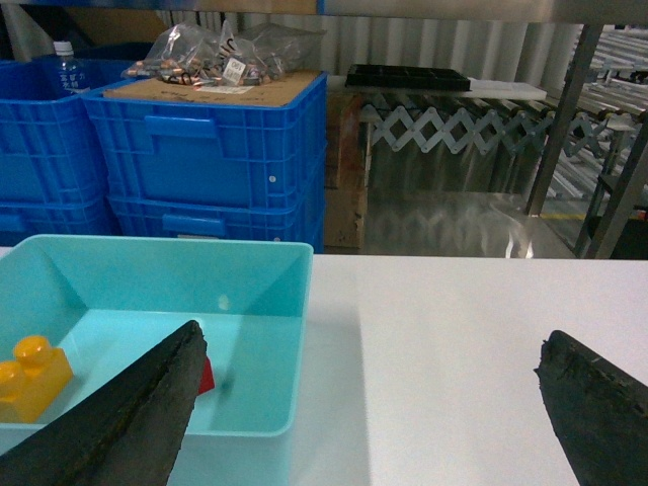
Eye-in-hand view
Operator: Tell me the distance between the camera and the spot at (242, 189).
A) 17.8 in B) 25.0 in
Robot: B
Operator: What distance is the spot at (323, 99) from the camera at?
A) 33.0 in B) 16.1 in
Robot: A
Operator: Depth reading at the spot at (245, 49)?
A) 30.7 in B) 6.7 in C) 65.8 in D) 14.4 in
Robot: A
Operator: Now find how far the spot at (411, 318) is from the spot at (344, 387).
A) 10.8 in B) 2.8 in C) 5.5 in
Robot: C
Operator: Quick one: the spot at (344, 387) or the spot at (324, 107), which is farther out from the camera?
A) the spot at (324, 107) B) the spot at (344, 387)
Robot: A
Operator: How far off is the spot at (411, 318) from whoever took this picture?
A) 19.9 in B) 40.6 in C) 9.8 in D) 4.8 in
Robot: A
Operator: Any idea how far the spot at (242, 189) is from the spot at (245, 49)?
A) 18.9 in B) 13.0 in
Robot: B
